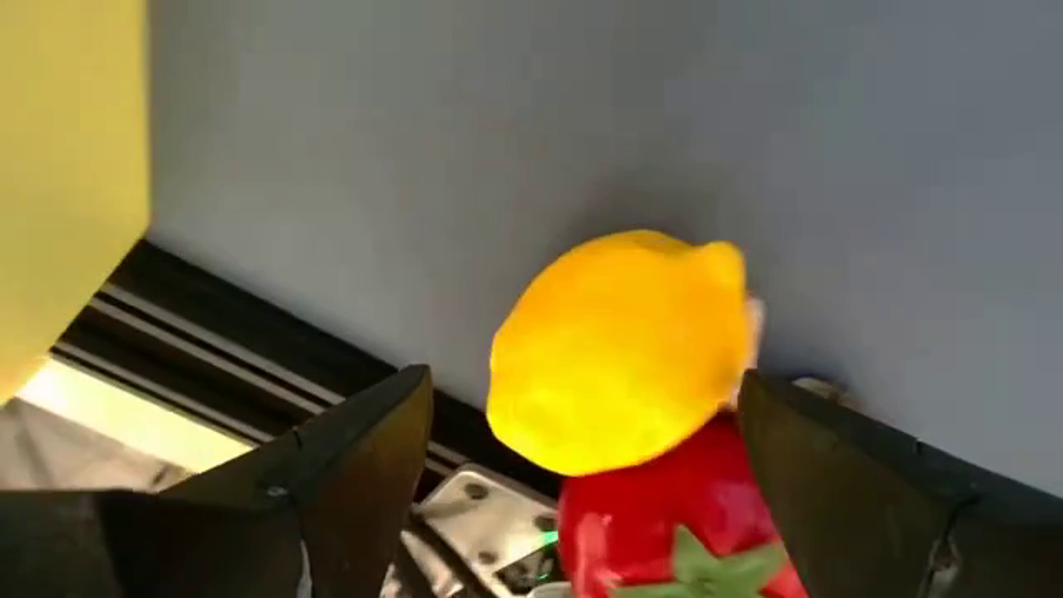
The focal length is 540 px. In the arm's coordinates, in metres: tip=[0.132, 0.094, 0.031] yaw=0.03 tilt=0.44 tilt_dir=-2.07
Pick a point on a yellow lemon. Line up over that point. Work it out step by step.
Yellow lemon: pixel (622, 351)
Spot straight below the gripper: (589, 384)
Error right in the picture ≈ 0.005 m
Error up in the picture ≈ 0.007 m
Picture right, in the arm's axes = (cos(yaw), sin(yaw)) = (cos(0.03), sin(0.03)) = (1.000, 0.030)
Picture up, in the arm's axes = (-sin(yaw), cos(yaw)) = (-0.030, 1.000)
Move = error right × picture right + error up × picture up = 0.005 × (1.000, 0.030) + 0.007 × (-0.030, 1.000) = (0.005, 0.007) m
Goal = tip + move = (0.132, 0.094) + (0.005, 0.007) = (0.137, 0.101) m
Distance to move = √(0.005² + 0.007²) = 0.009 m
Lined up before the move (within 0.02 m)? 0.009 < 0.02, so yes
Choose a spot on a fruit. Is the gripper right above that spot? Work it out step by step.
Fruit: pixel (628, 509)
Spot straight below the gripper: (589, 384)
Error right in the picture ≈ 0.013 m
Error up in the picture ≈ -0.042 m
Picture right, in the arm's axes = (cos(yaw), sin(yaw)) = (cos(0.03), sin(0.03)) = (1.000, 0.030)
Picture up, in the arm's axes = (-sin(yaw), cos(yaw)) = (-0.030, 1.000)
Move = error right × picture right + error up × picture up = 0.013 × (1.000, 0.030) + (-0.042) × (-0.030, 1.000) = (0.014, -0.042) m
Goal = tip + move = (0.132, 0.094) + (0.014, -0.042) = (0.146, 0.052) m
Distance to move = √(0.014² + (-0.042)²) = 0.044 m
Lined up (within 0.02 m)? 0.044 ≥ 0.02, so no
